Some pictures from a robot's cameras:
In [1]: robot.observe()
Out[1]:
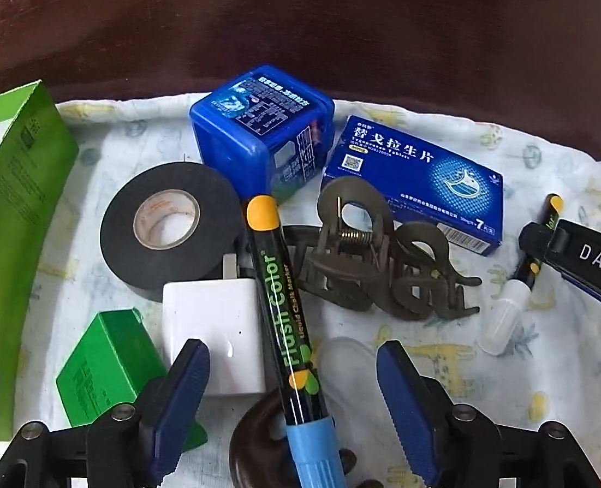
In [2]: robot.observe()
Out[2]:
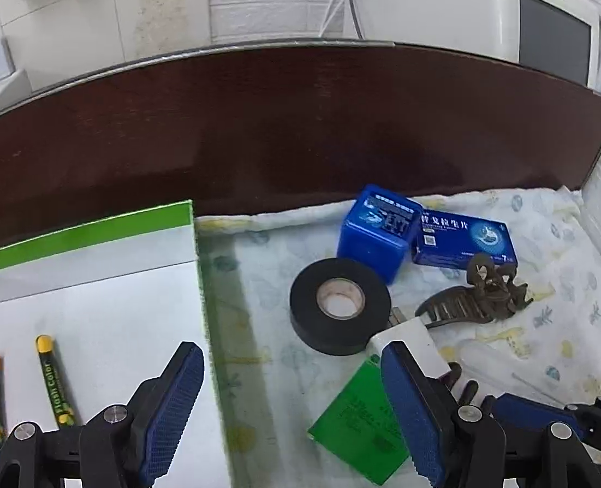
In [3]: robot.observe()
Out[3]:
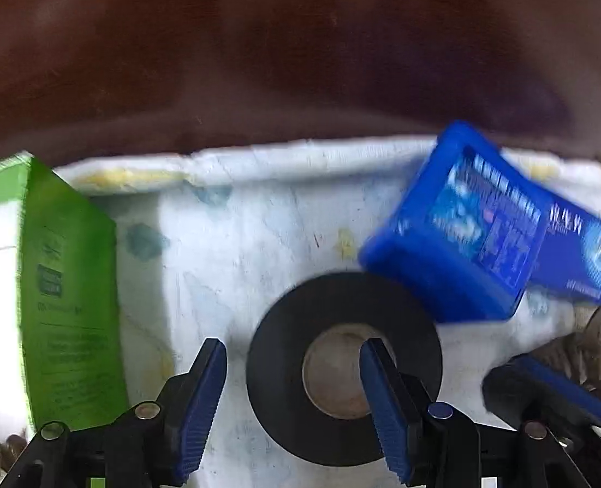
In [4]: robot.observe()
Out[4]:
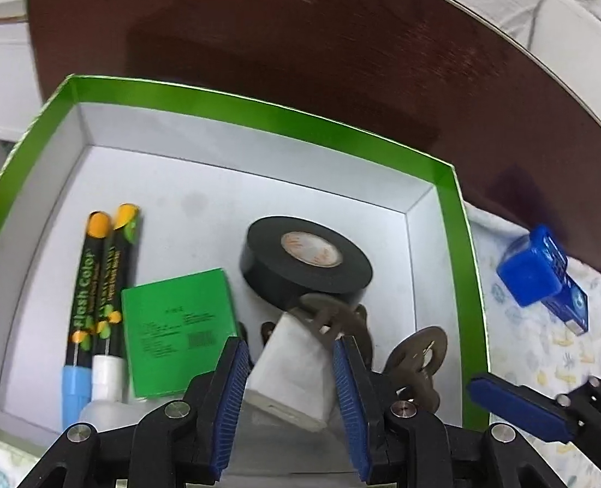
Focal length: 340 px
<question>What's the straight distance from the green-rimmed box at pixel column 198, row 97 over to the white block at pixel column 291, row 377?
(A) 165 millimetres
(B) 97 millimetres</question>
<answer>A</answer>
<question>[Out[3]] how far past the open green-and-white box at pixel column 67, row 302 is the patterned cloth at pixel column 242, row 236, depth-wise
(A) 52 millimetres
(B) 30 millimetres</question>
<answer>A</answer>
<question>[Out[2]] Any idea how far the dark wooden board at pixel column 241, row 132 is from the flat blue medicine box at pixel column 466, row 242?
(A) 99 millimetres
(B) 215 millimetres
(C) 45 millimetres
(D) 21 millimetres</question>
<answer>B</answer>
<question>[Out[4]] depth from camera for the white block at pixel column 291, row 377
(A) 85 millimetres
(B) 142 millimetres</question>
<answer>B</answer>
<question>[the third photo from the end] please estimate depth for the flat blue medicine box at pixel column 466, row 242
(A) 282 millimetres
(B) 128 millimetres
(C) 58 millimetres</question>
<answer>A</answer>
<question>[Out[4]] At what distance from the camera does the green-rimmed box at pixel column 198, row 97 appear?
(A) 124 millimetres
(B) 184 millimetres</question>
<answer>B</answer>
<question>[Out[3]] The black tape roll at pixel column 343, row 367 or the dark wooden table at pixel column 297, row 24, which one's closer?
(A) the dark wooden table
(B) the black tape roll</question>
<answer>A</answer>
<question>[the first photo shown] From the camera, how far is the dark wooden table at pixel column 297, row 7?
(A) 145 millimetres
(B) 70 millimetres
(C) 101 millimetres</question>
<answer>A</answer>
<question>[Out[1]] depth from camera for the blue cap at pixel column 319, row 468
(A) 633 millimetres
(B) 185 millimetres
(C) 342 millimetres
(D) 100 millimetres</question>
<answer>D</answer>
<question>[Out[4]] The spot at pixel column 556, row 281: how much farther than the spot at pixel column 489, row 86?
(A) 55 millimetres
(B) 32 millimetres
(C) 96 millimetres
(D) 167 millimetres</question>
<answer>A</answer>
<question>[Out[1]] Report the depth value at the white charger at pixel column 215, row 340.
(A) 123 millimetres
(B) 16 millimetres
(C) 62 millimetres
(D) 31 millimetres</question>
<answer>A</answer>
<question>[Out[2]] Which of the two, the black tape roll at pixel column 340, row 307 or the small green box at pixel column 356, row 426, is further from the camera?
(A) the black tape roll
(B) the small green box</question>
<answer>A</answer>
